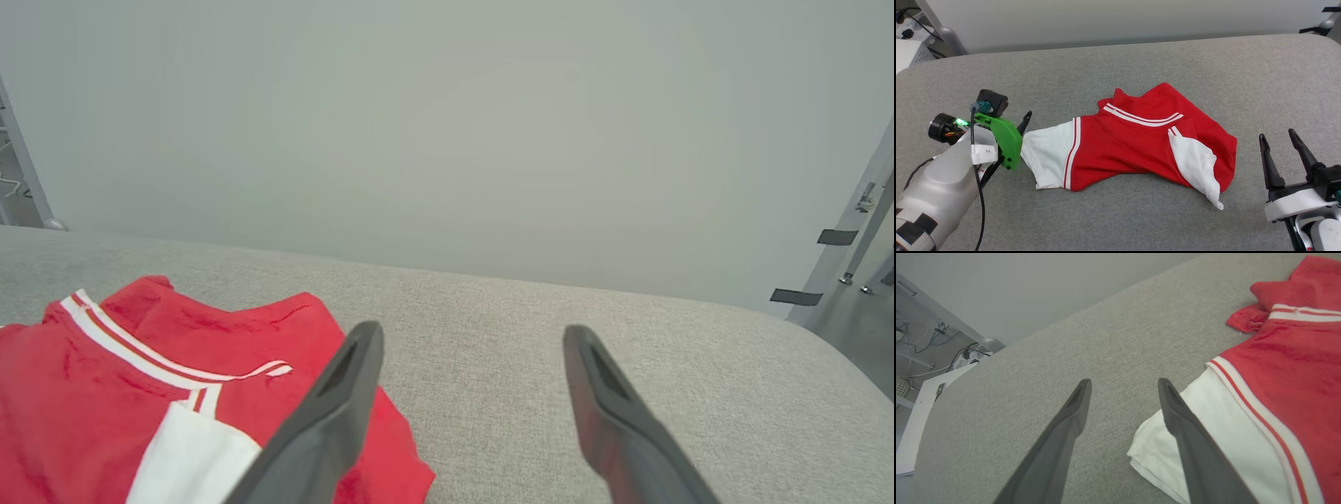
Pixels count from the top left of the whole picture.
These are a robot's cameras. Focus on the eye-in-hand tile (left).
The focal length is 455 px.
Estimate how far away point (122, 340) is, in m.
0.27
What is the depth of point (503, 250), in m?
0.66
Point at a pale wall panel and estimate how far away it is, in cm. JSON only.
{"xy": [458, 118], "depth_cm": 57.2}
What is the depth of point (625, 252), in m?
0.63
